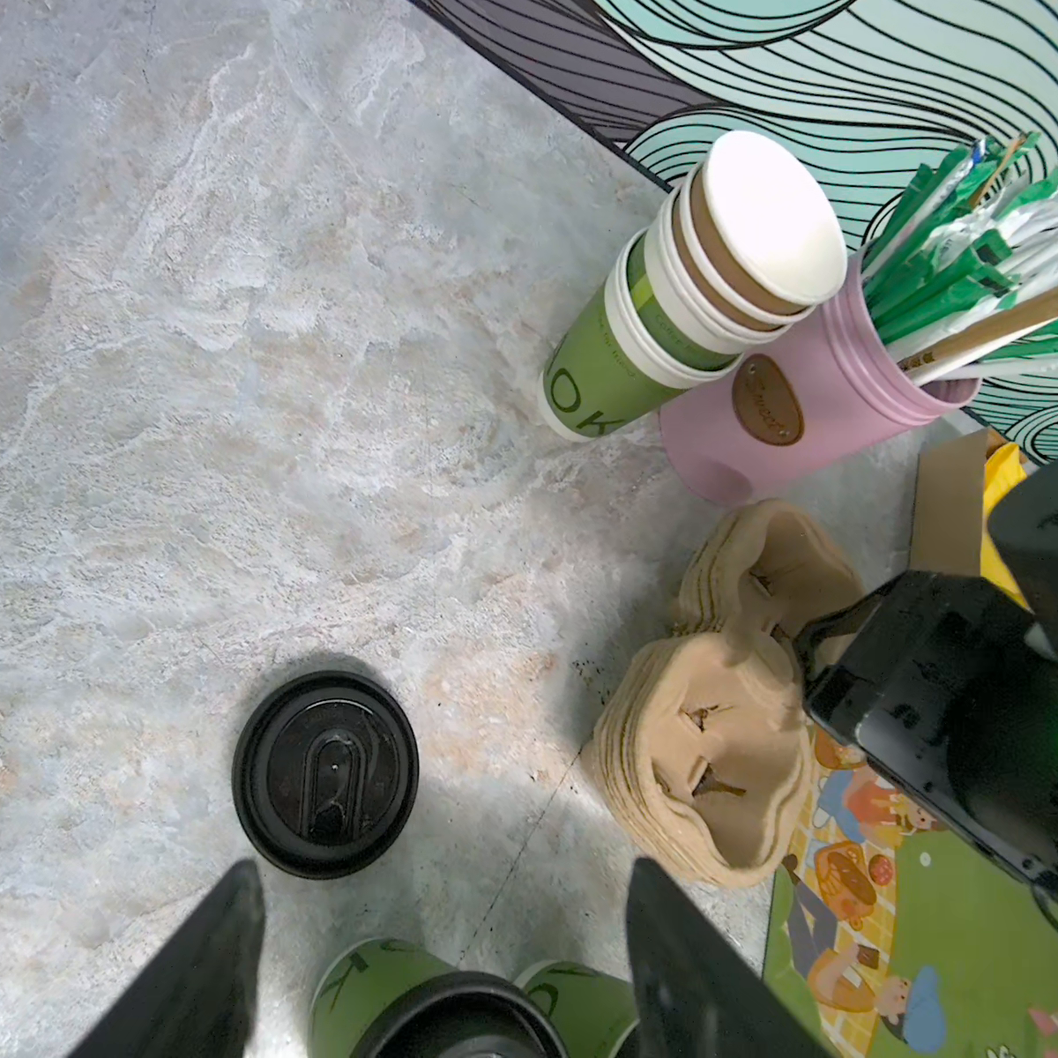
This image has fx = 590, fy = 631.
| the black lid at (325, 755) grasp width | 8.5 cm |
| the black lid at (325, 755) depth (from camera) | 27.9 cm |
